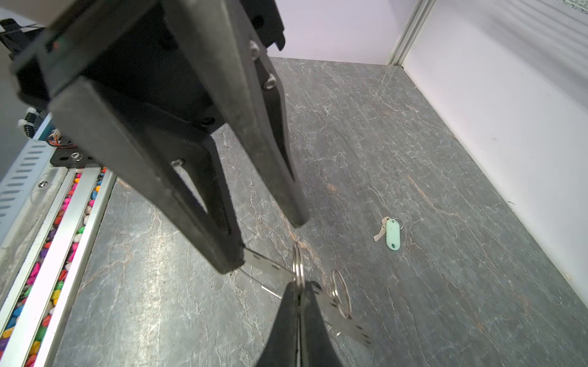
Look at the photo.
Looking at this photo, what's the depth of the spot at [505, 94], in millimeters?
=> 432 mm
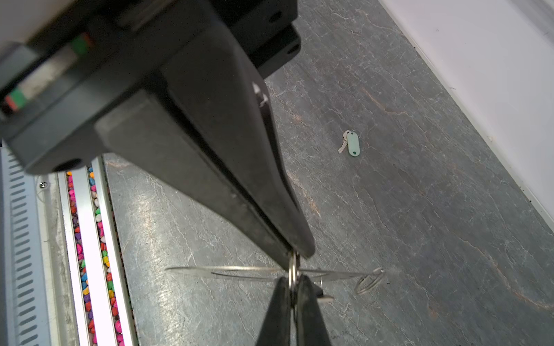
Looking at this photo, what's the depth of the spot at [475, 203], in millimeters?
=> 424 mm
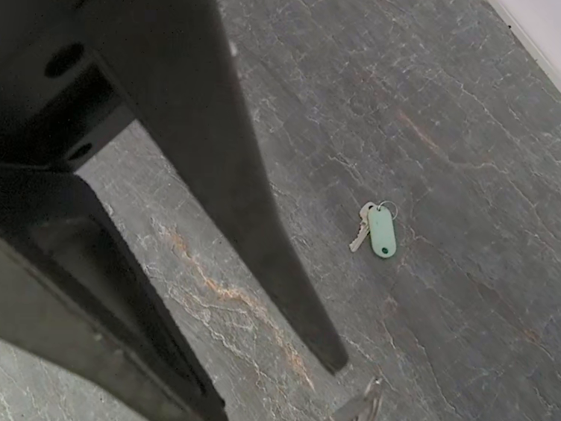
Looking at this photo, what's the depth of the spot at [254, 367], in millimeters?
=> 394 mm
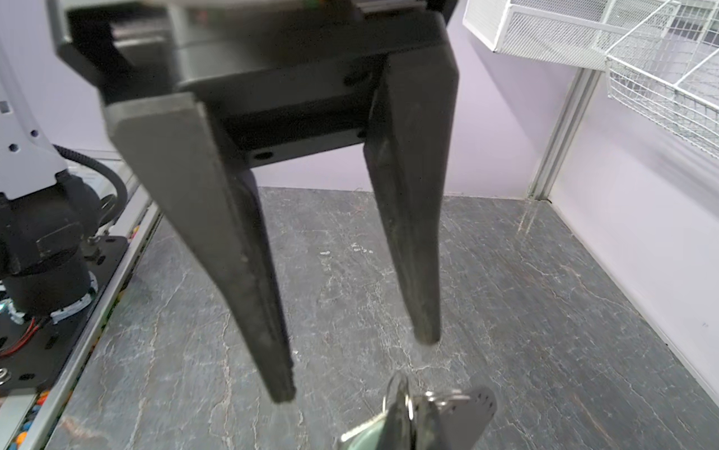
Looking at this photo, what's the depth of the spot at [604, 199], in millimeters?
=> 636 mm
